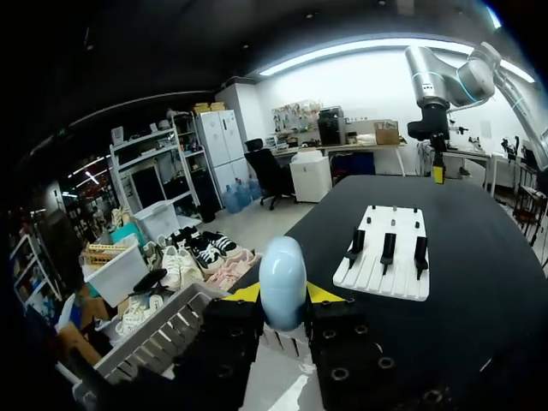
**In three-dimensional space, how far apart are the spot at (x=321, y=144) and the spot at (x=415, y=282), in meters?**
3.028

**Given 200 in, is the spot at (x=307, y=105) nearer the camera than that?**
yes

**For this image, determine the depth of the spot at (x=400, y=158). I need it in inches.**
88.9

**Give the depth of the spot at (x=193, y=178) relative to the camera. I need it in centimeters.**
280.9

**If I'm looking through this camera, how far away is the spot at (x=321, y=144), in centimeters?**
290.1

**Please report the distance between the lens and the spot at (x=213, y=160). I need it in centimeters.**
297.3

